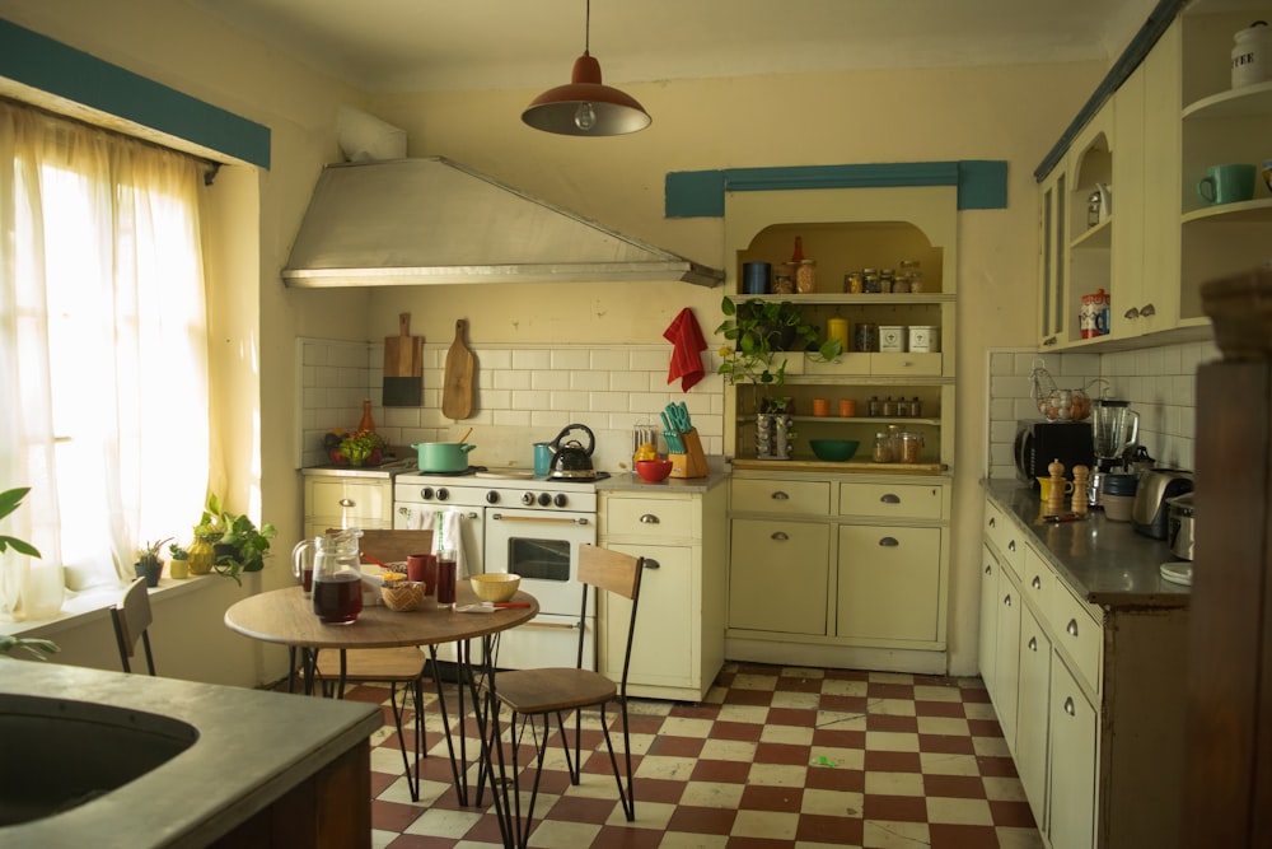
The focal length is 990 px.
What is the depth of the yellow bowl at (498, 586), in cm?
292.6
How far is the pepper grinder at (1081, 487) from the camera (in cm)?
383.6
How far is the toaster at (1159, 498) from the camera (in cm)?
310.5
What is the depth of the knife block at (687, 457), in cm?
473.4
